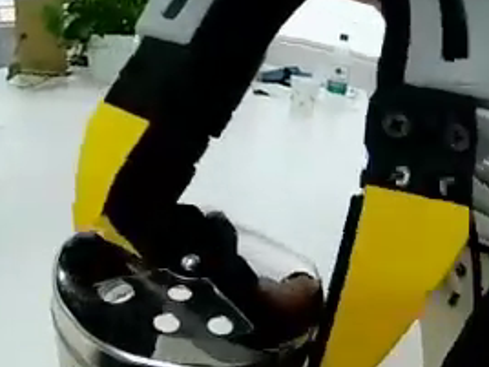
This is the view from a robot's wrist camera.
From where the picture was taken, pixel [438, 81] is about 3 inches away.
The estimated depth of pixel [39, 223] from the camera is 11 inches.
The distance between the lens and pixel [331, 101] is 48 inches.
